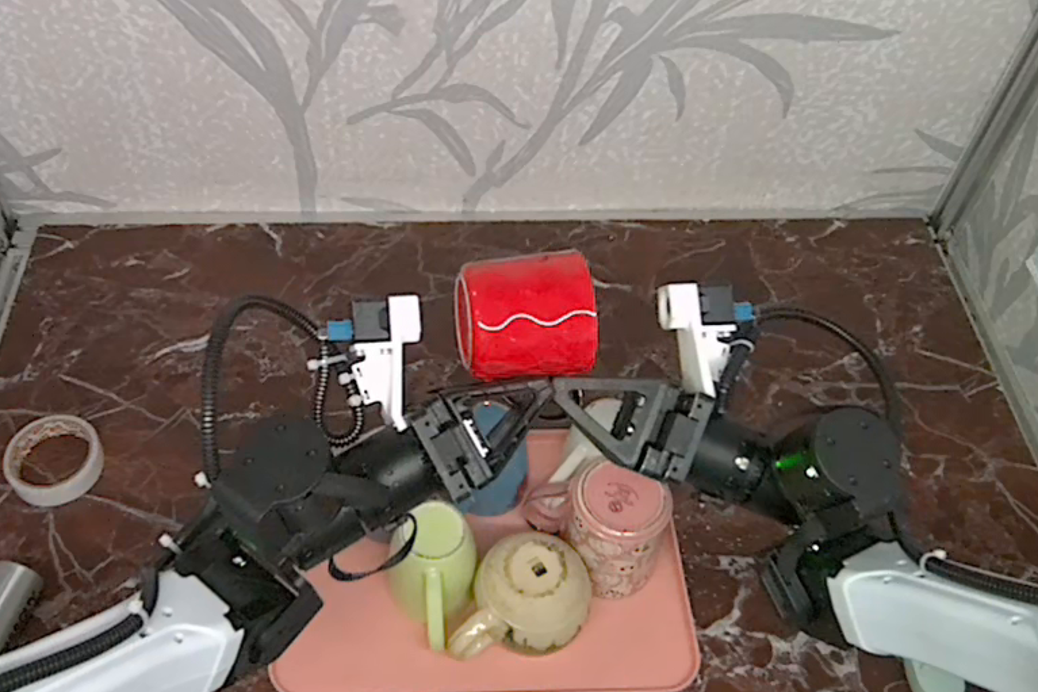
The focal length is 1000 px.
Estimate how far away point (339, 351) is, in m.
0.682
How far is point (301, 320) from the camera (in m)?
0.676
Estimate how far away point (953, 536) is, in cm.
97.1
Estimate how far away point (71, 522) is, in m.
0.984
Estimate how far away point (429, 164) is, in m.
1.228
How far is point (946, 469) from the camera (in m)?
1.019
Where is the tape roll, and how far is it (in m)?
(73, 488), 0.984 m
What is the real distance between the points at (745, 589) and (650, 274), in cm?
40.3
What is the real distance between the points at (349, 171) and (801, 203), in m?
0.580
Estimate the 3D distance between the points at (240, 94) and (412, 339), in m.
0.576
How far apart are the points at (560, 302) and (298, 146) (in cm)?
61.5
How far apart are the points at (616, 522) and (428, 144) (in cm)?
54.3
